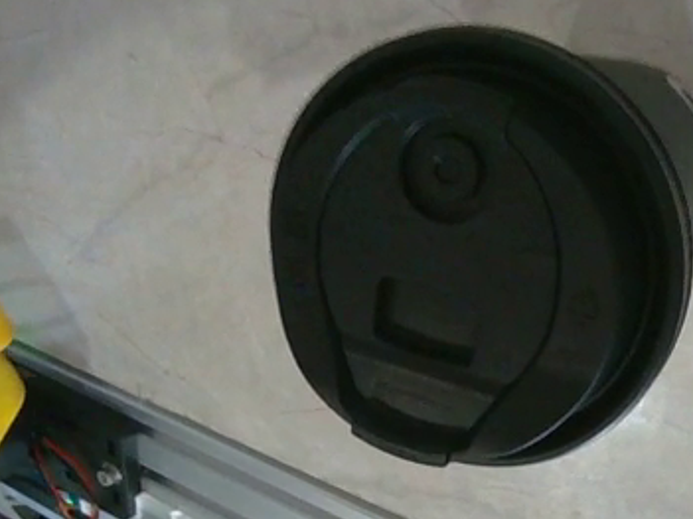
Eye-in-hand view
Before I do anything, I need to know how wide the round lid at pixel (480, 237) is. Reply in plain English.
Best guess: 0.080 m.
